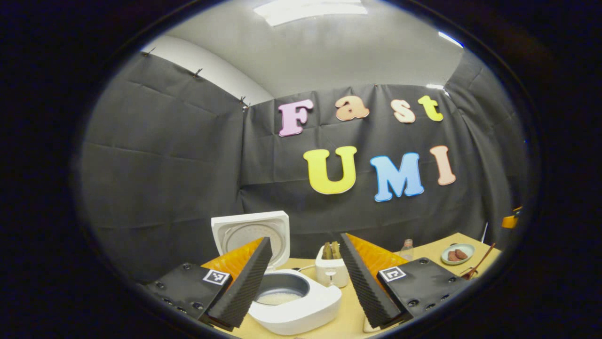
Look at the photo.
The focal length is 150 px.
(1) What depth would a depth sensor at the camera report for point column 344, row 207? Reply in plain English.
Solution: Point column 344, row 207 sits about 0.856 m away.
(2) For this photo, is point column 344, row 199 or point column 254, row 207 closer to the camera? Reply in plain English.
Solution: Point column 344, row 199 is closer to the camera.
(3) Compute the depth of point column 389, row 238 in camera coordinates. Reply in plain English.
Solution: Roughly 0.723 m from the viewpoint.
